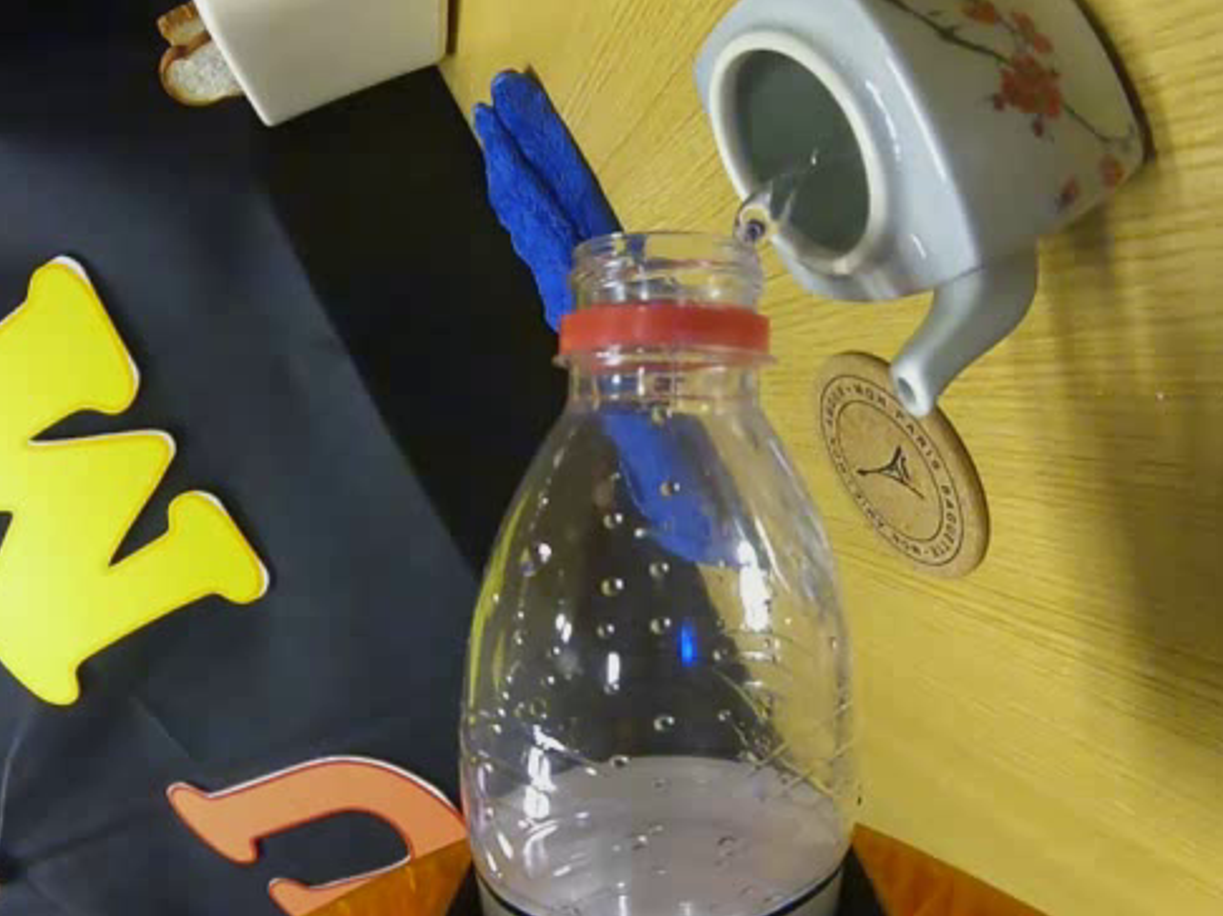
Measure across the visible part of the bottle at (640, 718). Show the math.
True size ≈ 5.0 cm
Edge pixels: (464, 718), (849, 718)
Size in the image = 849 - 464 = 385 px
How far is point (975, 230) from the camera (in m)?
0.10
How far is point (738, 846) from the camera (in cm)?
9.2
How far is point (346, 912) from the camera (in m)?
0.10
